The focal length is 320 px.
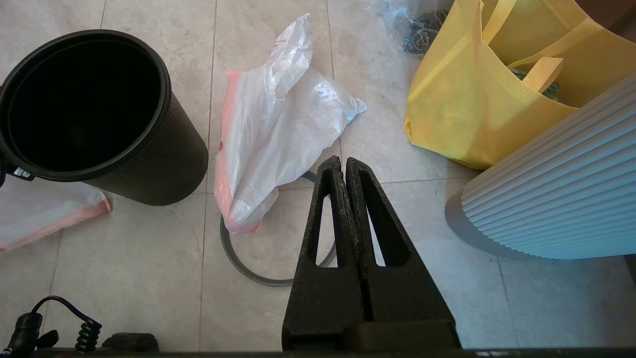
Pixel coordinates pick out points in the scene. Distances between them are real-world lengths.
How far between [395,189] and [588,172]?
38.2 cm

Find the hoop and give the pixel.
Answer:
(248,272)

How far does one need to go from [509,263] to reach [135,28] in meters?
1.05

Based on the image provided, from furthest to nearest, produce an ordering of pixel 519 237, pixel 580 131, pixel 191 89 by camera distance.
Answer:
pixel 191 89 > pixel 519 237 > pixel 580 131

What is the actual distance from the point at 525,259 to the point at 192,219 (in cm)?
70.7

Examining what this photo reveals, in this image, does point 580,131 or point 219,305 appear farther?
point 219,305

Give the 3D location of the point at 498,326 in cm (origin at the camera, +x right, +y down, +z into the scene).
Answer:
(35.3, 29.1, 62.0)

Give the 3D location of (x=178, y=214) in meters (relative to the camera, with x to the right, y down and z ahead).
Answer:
(-0.304, 0.074, 0.682)

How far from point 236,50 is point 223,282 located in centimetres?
55.3

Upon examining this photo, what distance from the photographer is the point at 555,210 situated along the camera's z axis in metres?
0.41

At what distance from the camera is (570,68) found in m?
0.47

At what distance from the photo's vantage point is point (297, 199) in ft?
2.26

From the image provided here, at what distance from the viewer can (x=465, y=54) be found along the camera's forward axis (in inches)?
21.01

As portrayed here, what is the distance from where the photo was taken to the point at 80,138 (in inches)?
23.50

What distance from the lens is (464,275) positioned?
2.134 feet

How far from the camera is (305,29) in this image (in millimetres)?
666

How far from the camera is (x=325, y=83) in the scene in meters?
0.70

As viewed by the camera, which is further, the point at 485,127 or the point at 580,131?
the point at 485,127
